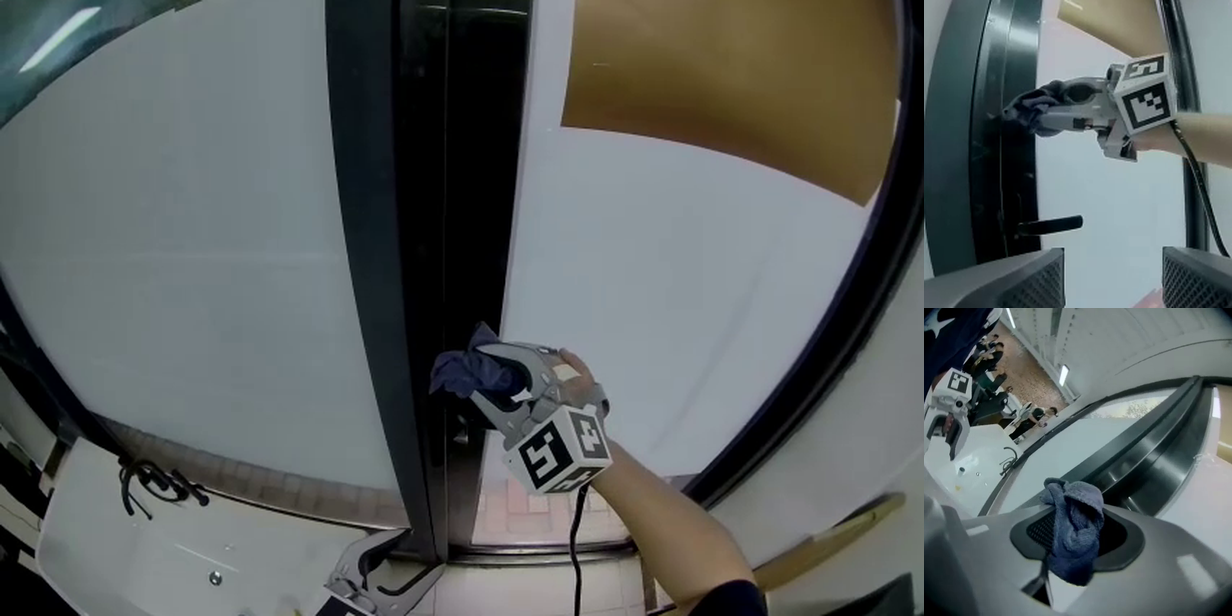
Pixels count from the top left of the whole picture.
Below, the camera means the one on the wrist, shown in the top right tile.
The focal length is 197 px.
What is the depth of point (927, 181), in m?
0.195
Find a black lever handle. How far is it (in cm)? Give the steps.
Pixel: (1053, 224)
Edges: (1015, 231), (1083, 222)
Size in pixels = sqrt((1083 - 1015)^2 + (231 - 222)^2) = 69 px
Actual size: about 11.8 cm
Distance from the camera = focal length * actual size / size in pixels = 197 * 11.8 / 69 = 33.7 cm
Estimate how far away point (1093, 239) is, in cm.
45.7
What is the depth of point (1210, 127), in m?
0.282
